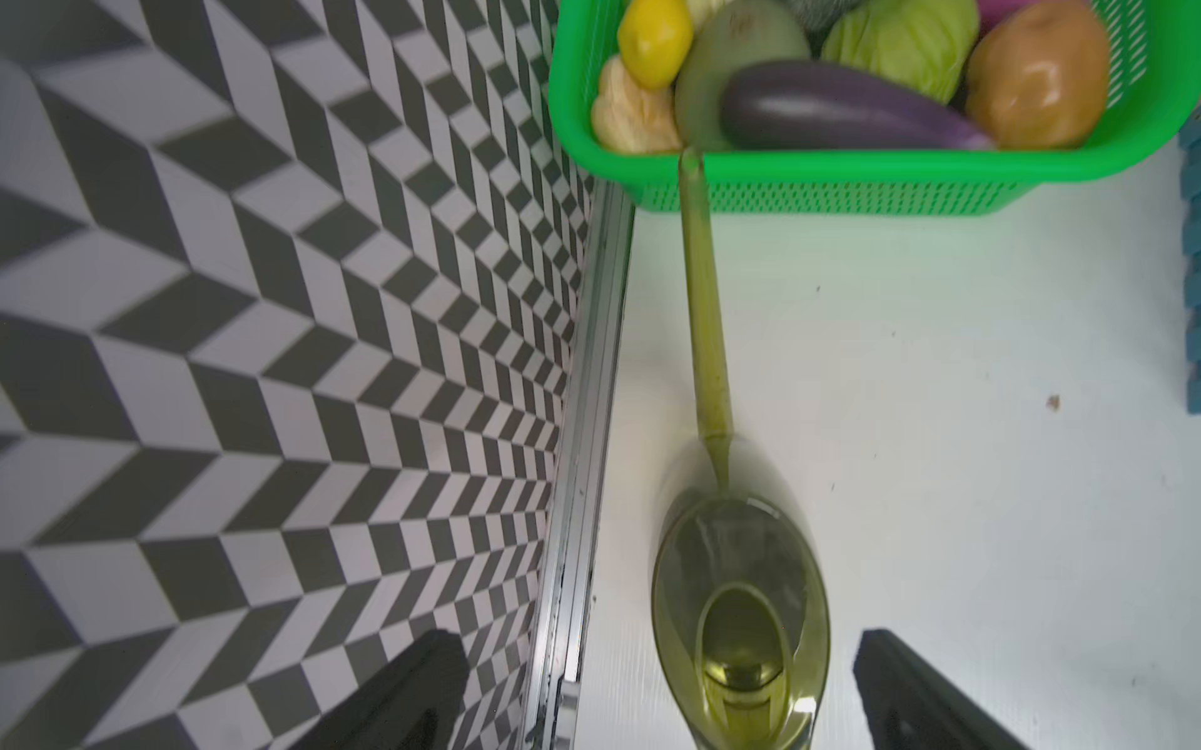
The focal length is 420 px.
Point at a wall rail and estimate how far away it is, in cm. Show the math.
Pixel: (580, 454)
Opposite edges: (557, 464), (604, 470)
Size in pixels = sqrt((604 - 557)**2 + (470 - 464)**2) = 47 px
Real size ~ 4.3 cm
Depth = focal length * real size / size in pixels = 420 * 4.3 / 47 = 38.4 cm
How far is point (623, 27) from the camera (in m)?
0.29
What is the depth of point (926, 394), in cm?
31.2
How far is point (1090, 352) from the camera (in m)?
0.30
